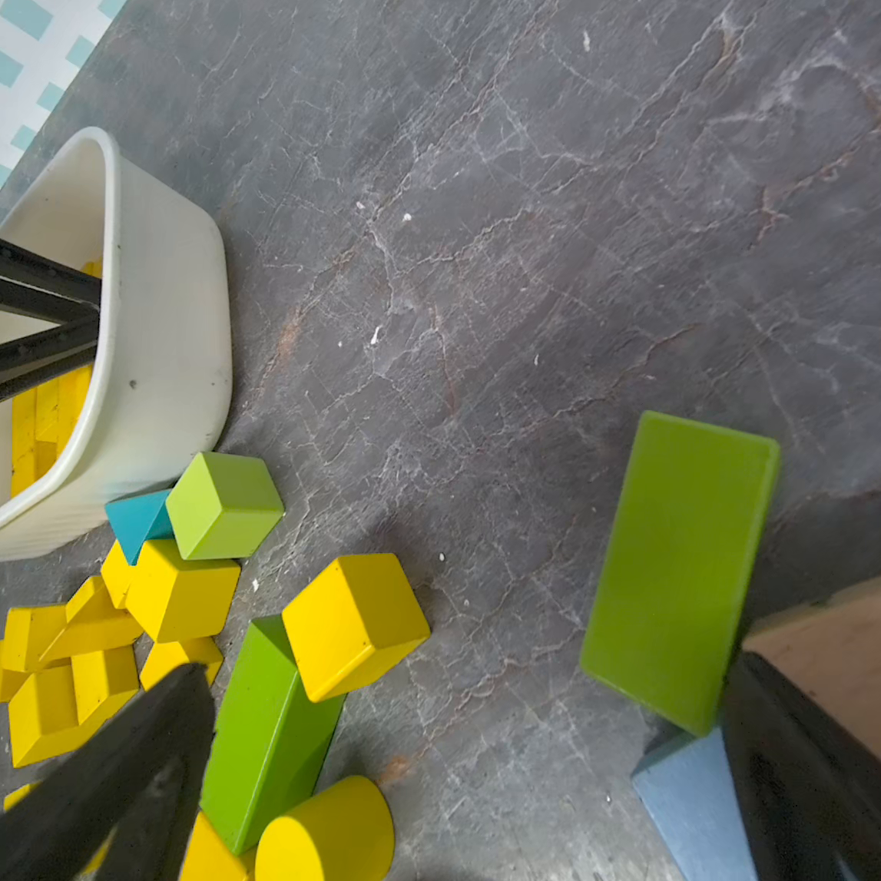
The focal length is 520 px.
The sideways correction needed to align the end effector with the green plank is 46 millimetres right.
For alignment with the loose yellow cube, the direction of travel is left.
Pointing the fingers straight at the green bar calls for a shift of 63 millimetres left and 72 millimetres down.
